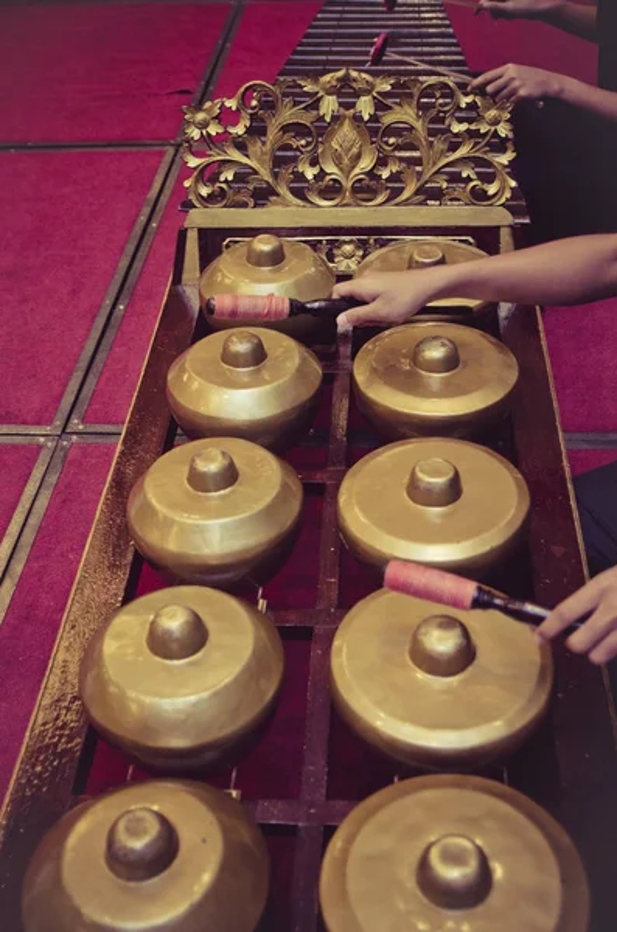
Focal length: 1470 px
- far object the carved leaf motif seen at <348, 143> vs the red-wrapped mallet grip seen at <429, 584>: the carved leaf motif
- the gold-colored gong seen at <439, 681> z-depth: 1.5 metres
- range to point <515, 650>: 1.6 metres
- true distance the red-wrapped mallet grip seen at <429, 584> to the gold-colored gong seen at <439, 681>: 0.1 metres
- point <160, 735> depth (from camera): 1.5 metres
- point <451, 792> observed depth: 1.5 metres
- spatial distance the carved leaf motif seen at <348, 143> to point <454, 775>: 1.3 metres
